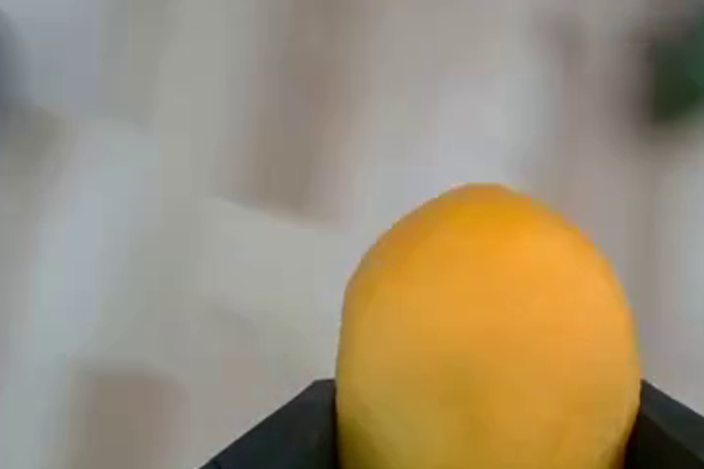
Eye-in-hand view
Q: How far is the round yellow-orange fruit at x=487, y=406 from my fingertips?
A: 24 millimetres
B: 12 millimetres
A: A
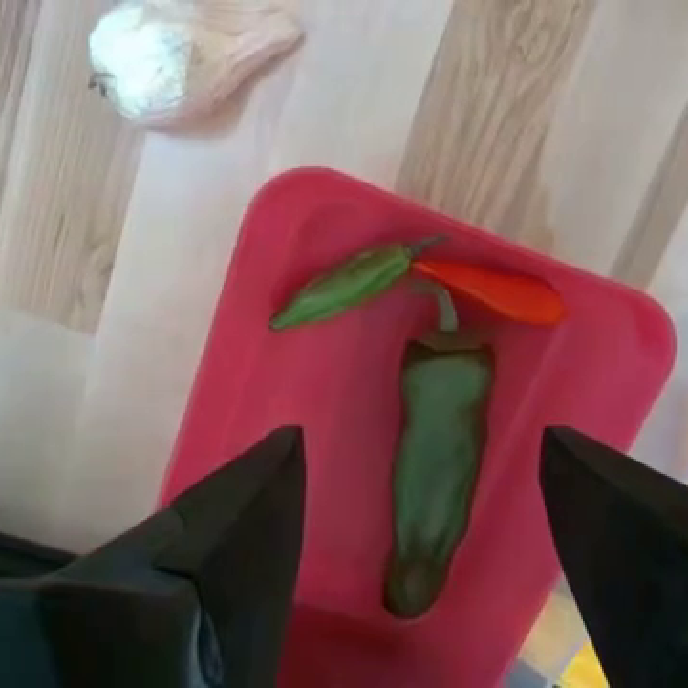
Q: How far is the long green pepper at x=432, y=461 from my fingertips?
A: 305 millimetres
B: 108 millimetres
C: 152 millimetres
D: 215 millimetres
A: B
